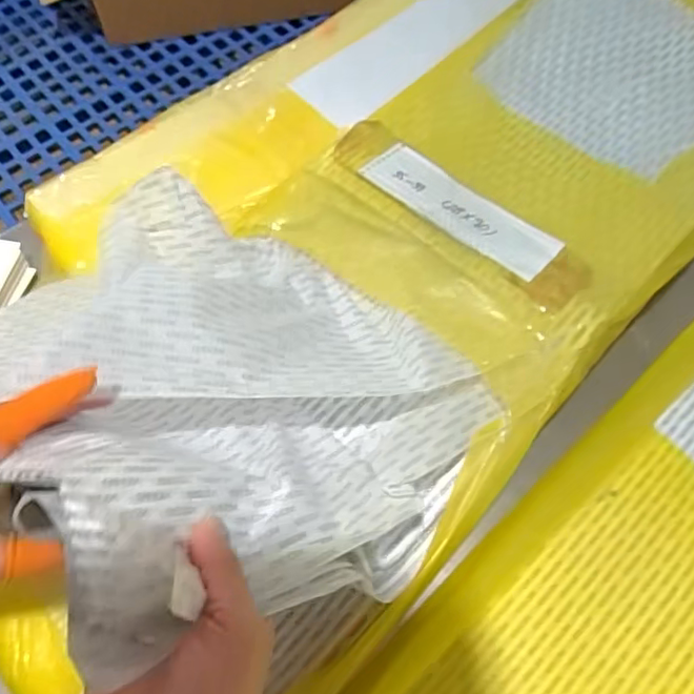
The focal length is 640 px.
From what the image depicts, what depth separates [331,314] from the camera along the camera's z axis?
49.8cm

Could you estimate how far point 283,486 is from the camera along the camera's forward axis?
1.197ft

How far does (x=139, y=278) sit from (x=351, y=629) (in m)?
0.279

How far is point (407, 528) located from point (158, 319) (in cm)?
21.6

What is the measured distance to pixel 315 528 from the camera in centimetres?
35.2

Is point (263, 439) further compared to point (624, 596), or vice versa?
point (624, 596)

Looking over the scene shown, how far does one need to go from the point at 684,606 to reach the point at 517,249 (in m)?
0.294

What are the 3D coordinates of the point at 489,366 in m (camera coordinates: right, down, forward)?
(0.105, 0.014, 0.469)

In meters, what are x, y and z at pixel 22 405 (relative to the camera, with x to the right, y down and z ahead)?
(-0.154, 0.028, 0.302)

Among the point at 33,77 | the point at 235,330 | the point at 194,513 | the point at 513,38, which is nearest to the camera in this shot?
the point at 194,513

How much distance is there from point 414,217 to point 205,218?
0.169 m

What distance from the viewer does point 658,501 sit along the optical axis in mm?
501

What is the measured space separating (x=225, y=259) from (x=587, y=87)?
1.429ft

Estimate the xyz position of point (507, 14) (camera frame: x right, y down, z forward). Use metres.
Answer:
(0.181, -0.376, 0.719)

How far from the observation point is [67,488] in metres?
0.262

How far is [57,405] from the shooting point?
30.8 centimetres

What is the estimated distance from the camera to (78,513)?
259mm

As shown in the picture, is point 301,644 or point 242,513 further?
point 301,644

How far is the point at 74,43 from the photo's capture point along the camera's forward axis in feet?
2.969

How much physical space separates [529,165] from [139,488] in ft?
1.559

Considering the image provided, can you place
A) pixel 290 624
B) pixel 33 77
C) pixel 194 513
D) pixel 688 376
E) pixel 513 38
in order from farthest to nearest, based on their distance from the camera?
pixel 33 77, pixel 513 38, pixel 688 376, pixel 290 624, pixel 194 513

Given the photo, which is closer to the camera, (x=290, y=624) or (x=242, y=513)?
(x=242, y=513)

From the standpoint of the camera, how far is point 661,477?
0.511 meters
